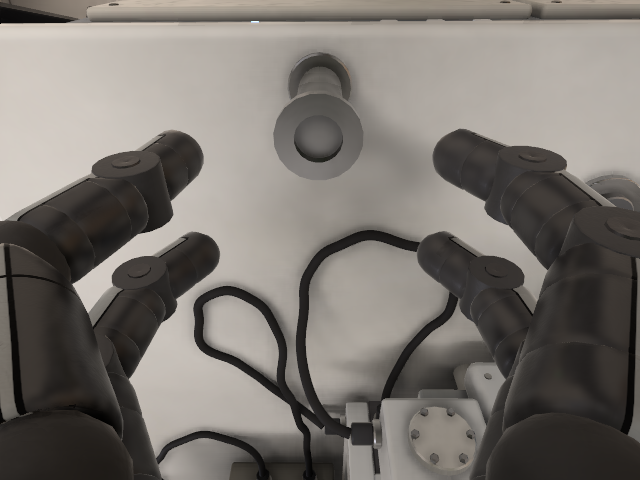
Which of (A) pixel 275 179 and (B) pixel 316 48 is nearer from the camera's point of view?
(B) pixel 316 48

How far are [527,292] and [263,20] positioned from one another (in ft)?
1.17

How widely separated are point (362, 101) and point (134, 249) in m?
0.21

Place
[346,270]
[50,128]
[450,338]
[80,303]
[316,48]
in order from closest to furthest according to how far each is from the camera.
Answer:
[80,303] → [316,48] → [50,128] → [346,270] → [450,338]

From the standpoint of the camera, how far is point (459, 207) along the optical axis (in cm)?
30.3

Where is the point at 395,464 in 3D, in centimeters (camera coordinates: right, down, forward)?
(4.9, 14.5, 26.3)

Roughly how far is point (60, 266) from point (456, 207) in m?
0.27

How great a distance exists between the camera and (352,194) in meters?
0.30

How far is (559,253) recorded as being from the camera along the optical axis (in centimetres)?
8.2

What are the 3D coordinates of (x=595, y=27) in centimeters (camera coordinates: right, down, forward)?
(16.0, -12.3, 23.6)

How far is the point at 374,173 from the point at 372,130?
0.103ft

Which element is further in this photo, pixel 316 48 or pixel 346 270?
pixel 346 270

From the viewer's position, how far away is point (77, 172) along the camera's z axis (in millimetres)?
289

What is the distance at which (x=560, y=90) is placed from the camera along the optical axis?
0.25 metres

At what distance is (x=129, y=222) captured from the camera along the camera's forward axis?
0.09 metres

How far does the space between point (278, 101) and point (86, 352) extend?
22.8cm

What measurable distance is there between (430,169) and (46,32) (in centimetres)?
25.3

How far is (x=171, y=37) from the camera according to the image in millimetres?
239

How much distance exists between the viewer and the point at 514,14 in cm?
37.1

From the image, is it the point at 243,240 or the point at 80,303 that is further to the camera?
the point at 243,240

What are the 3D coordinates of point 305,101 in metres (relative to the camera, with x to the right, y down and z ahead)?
(-0.006, -0.058, 0.170)

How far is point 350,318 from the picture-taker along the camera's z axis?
1.213ft

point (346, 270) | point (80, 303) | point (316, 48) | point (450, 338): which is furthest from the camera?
point (450, 338)
